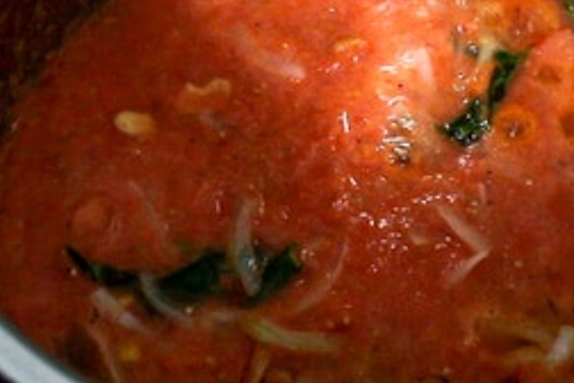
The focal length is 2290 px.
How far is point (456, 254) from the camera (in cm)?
71.5
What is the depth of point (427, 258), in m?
0.712
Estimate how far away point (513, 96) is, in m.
0.751
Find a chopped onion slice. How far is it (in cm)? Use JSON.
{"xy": [288, 336], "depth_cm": 69.2}
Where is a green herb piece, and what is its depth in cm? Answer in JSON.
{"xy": [194, 276], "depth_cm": 70.2}
